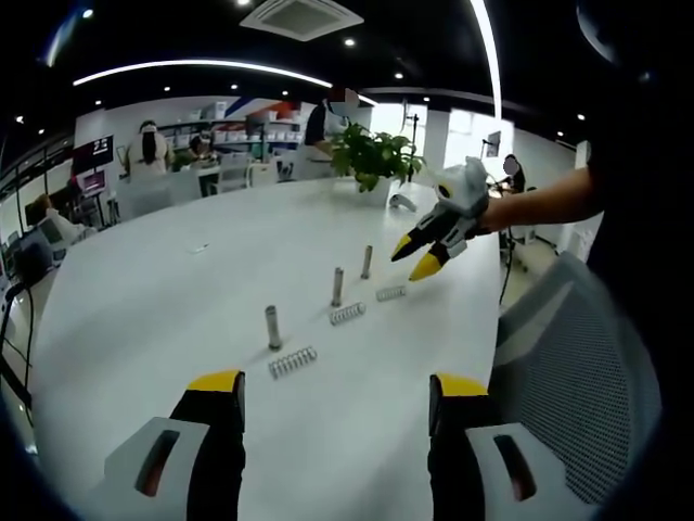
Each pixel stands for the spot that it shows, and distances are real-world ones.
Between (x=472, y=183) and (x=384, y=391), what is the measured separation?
277 mm

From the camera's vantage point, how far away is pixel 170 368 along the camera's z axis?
187mm

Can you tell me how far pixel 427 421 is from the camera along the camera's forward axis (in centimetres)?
17.1

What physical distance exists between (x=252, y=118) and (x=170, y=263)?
372.7 centimetres

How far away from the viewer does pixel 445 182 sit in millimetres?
283

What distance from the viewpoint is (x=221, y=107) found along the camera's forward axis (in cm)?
355.0

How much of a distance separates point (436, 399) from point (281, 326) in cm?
22.8

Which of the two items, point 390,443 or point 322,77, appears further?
point 322,77

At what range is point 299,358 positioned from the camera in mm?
230

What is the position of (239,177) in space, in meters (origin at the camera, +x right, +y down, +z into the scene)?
(-1.351, -1.179, 2.579)

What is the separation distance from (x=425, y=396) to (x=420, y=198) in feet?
3.816

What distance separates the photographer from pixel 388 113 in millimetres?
4460

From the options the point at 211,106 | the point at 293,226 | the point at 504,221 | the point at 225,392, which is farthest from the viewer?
the point at 211,106

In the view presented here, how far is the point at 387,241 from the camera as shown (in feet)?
1.833

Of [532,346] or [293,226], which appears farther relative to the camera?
[293,226]

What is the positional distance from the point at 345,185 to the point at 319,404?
4.278 ft

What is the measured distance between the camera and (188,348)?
0.716 ft

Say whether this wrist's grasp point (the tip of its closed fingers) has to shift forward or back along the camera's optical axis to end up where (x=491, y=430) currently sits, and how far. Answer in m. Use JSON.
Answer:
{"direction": "back", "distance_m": 0.062}

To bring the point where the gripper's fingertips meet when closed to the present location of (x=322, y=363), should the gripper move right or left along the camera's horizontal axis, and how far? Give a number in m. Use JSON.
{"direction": "left", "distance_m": 0.026}

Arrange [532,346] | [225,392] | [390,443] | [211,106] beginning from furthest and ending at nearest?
[211,106] > [532,346] > [390,443] > [225,392]

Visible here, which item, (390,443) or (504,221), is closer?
(390,443)

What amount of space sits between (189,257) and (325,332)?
1.155 feet

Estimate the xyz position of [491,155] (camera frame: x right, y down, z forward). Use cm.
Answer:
(185.9, -141.9, 218.3)

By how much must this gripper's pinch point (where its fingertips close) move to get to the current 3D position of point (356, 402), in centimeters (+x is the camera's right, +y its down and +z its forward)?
(0.8, 6.9, 7.7)

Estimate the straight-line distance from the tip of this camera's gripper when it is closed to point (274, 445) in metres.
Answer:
0.113

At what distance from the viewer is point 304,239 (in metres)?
0.529

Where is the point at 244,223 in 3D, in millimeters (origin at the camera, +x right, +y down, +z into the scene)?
(-287, -133, 613)
